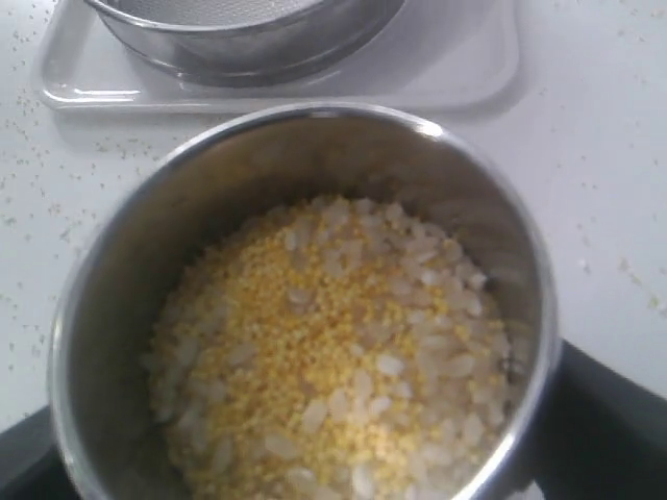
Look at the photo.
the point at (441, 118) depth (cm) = 26.5
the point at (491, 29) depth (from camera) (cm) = 29.0
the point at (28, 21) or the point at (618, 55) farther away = point at (28, 21)
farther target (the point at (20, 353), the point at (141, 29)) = point at (141, 29)
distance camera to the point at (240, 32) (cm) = 24.1
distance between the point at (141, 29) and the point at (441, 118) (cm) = 15.9
